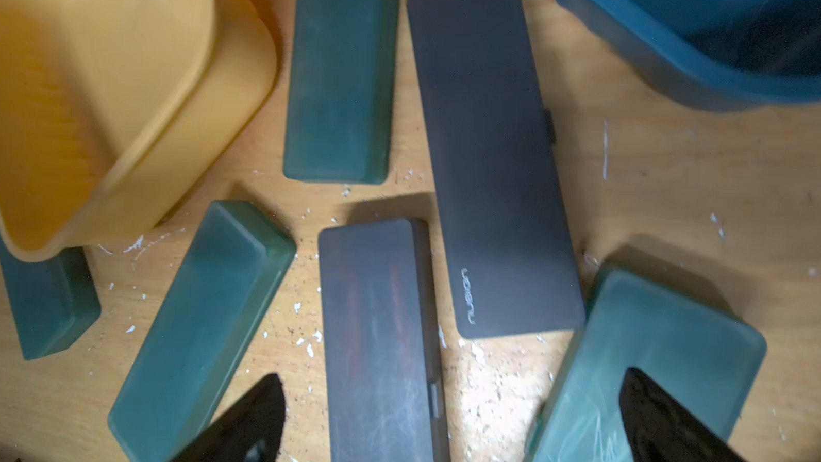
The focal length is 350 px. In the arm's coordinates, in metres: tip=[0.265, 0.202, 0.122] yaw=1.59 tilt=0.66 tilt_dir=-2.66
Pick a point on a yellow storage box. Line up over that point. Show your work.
Yellow storage box: pixel (113, 51)
Spot straight below the gripper: (511, 318)
Error right in the image ~ -0.380 m
Error up in the image ~ 0.202 m
Image right, in the arm's axes = (cos(yaw), sin(yaw)) = (cos(1.59), sin(1.59)) = (-0.019, 1.000)
Image up, in the arm's axes = (-sin(yaw), cos(yaw)) = (-1.000, -0.019)
Move = error right * image right + error up * image up = -0.380 * (-0.019, 1.000) + 0.202 * (-1.000, -0.019) = (-0.195, -0.384) m
New position = tip + move = (0.265, 0.202) + (-0.195, -0.384) = (0.070, -0.182) m
Length of the move = sqrt((-0.195)**2 + (-0.384)**2) = 0.431 m
Lined up already (within 0.02 m)? 0.431 >= 0.02, so no
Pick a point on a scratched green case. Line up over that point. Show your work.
Scratched green case: pixel (240, 253)
Spot straight below the gripper: (511, 318)
Error right in the image ~ -0.190 m
Error up in the image ~ 0.027 m
Image right, in the arm's axes = (cos(yaw), sin(yaw)) = (cos(1.59), sin(1.59)) = (-0.019, 1.000)
Image up, in the arm's axes = (-sin(yaw), cos(yaw)) = (-1.000, -0.019)
Move = error right * image right + error up * image up = -0.190 * (-0.019, 1.000) + 0.027 * (-1.000, -0.019) = (-0.023, -0.191) m
New position = tip + move = (0.265, 0.202) + (-0.023, -0.191) = (0.242, 0.011) m
Length of the move = sqrt((-0.023)**2 + (-0.191)**2) = 0.192 m
Lined up already (within 0.02 m)? 0.192 >= 0.02, so no
